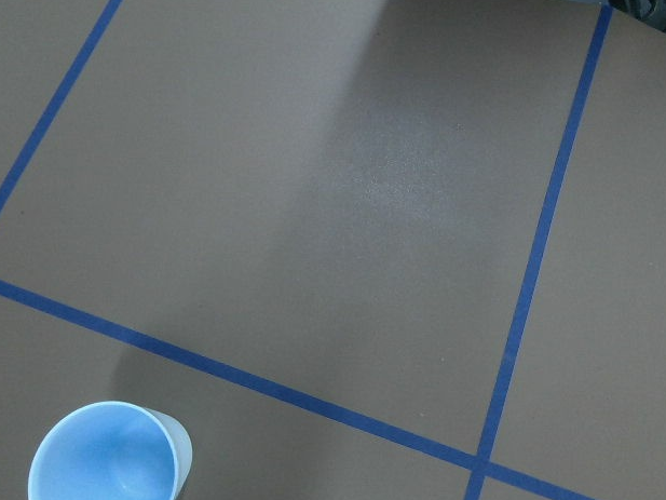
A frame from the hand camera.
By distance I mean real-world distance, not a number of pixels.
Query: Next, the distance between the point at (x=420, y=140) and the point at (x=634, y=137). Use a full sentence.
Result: The segment joining the point at (x=420, y=140) and the point at (x=634, y=137) has a length of 18.2 cm.
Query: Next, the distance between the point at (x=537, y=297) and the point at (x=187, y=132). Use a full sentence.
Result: The segment joining the point at (x=537, y=297) and the point at (x=187, y=132) has a length of 30.2 cm.
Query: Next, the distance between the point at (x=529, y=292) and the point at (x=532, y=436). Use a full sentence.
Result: The segment joining the point at (x=529, y=292) and the point at (x=532, y=436) has a length of 10.5 cm.
